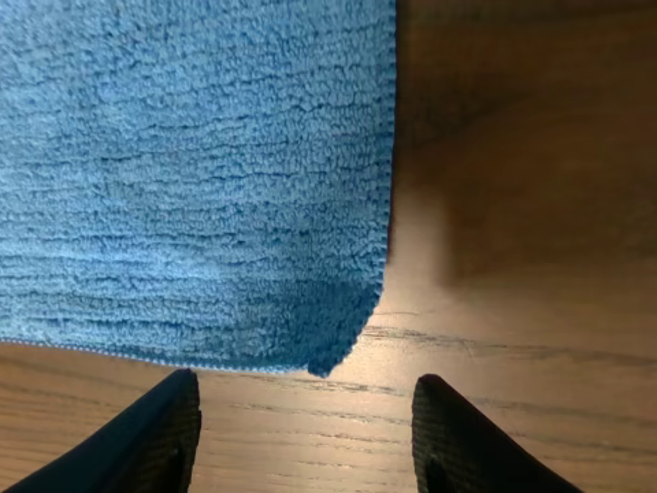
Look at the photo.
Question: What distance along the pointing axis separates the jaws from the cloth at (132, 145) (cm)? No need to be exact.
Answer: 5

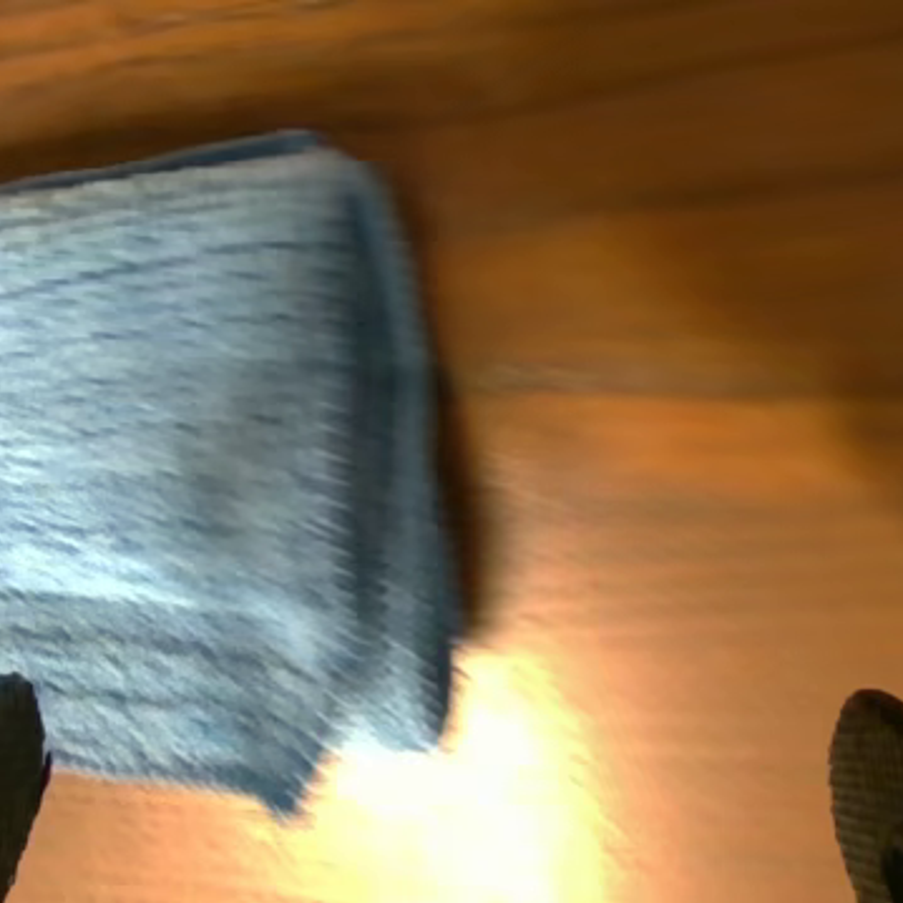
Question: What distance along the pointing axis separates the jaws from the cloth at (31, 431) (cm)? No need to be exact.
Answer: 4

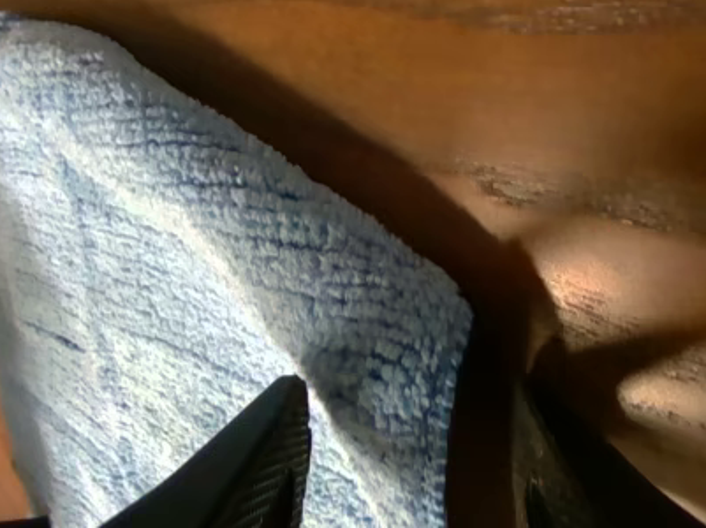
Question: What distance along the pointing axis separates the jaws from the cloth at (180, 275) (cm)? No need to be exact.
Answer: 6

